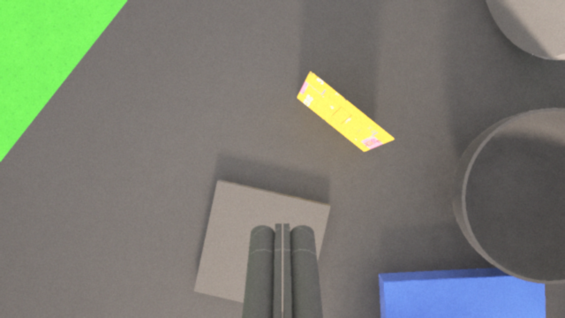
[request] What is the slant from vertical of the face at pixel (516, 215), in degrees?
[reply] 90°
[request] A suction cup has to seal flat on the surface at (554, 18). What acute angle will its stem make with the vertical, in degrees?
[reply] 90°
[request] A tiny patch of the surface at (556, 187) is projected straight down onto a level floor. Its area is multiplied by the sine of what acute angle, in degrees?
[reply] 54°
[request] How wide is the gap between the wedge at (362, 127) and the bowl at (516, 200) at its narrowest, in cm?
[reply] 4.4 cm
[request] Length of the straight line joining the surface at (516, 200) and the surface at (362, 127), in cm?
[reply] 12.0 cm
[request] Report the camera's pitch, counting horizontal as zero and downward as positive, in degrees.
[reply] 87°
